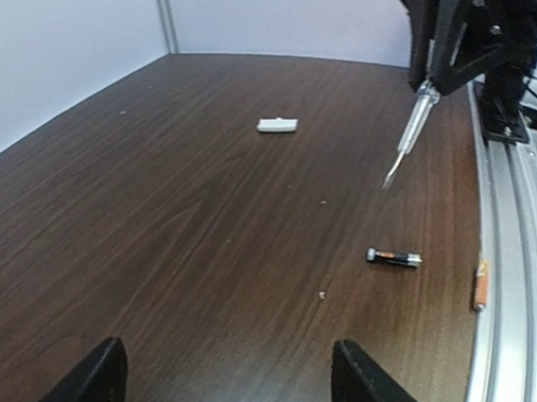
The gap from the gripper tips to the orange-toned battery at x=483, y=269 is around 0.24 m.
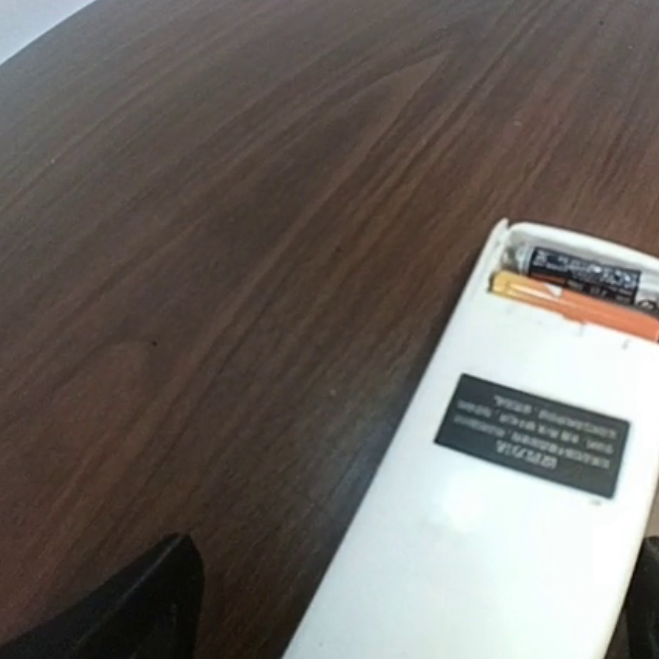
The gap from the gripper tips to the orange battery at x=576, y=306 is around 0.07 m.
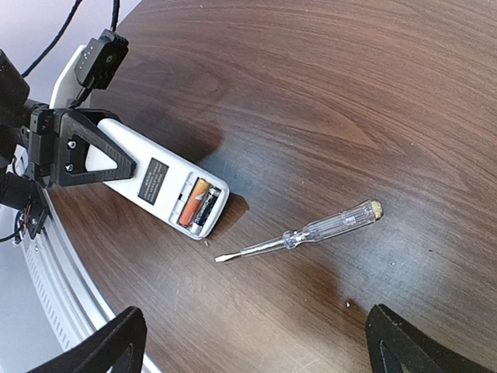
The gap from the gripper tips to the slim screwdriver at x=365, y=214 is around 0.12 m.
